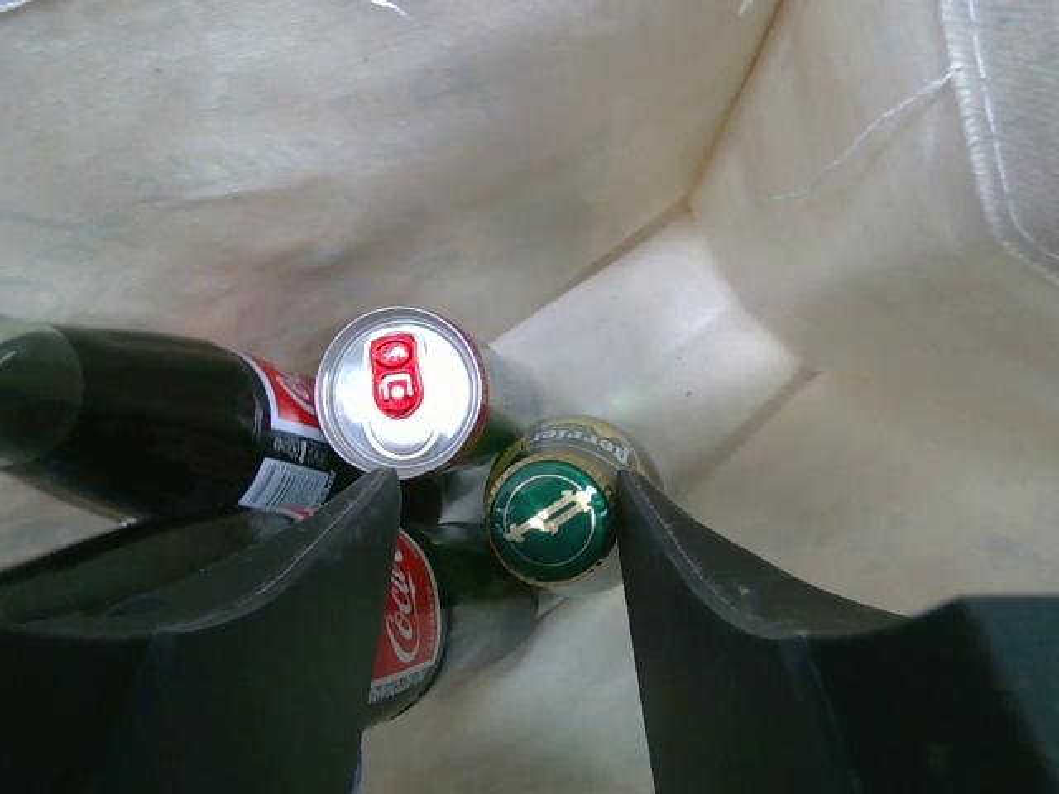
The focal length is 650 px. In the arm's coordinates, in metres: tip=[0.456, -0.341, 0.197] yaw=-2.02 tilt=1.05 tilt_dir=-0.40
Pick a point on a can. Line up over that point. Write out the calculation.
Can: at (417, 401)
Where the gripper would land: (506, 486)
Error right in the picture: about -0.030 m
Error up in the picture: about 0.026 m
Picture right, in the arm's axes = (cos(yaw), sin(yaw)) = (cos(-2.02), sin(-2.02)) = (-0.434, -0.901)
Picture up, in the arm's axes = (-sin(yaw), cos(yaw)) = (0.901, -0.434)
Move = error right * picture right + error up * picture up = -0.030 * (-0.434, -0.901) + 0.026 * (0.901, -0.434) = (0.036, 0.016) m
Target = tip + move = (0.456, -0.341) + (0.036, 0.016) = (0.492, -0.325) m
Distance to move = sqrt(0.036^2 + 0.016^2) = 0.039 m
Lined up before the move (within 0.02 m)? 0.039 >= 0.02, so no
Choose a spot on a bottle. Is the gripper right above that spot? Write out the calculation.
Bottle: at (126, 422)
Where the gripper would land: (506, 486)
Error right in the picture: about -0.076 m
Error up in the picture: about 0.012 m
Picture right, in the arm's axes = (cos(yaw), sin(yaw)) = (cos(-2.02), sin(-2.02)) = (-0.434, -0.901)
Picture up, in the arm's axes = (-sin(yaw), cos(yaw)) = (0.901, -0.434)
Move = error right * picture right + error up * picture up = -0.076 * (-0.434, -0.901) + 0.012 * (0.901, -0.434) = (0.044, 0.063) m
Target = tip + move = (0.456, -0.341) + (0.044, 0.063) = (0.500, -0.278) m
Distance to move = sqrt(0.044^2 + 0.063^2) = 0.077 m
Lined up (within 0.02 m)? 0.077 >= 0.02, so no
